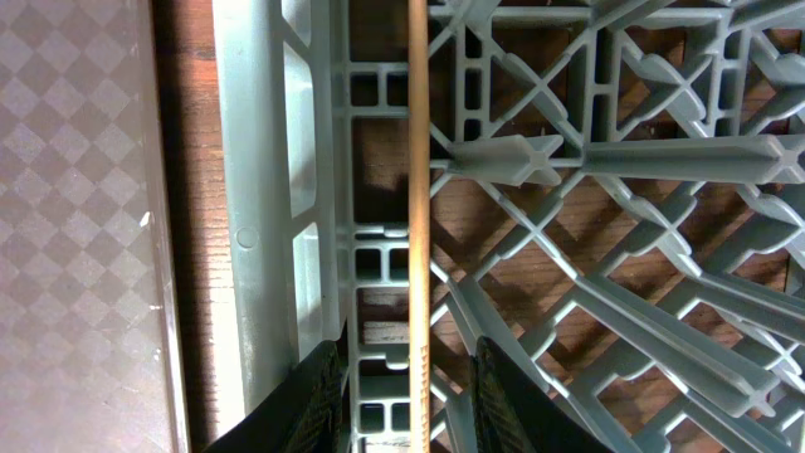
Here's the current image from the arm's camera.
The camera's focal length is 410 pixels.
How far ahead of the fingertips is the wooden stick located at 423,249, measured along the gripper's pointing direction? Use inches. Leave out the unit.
2.5
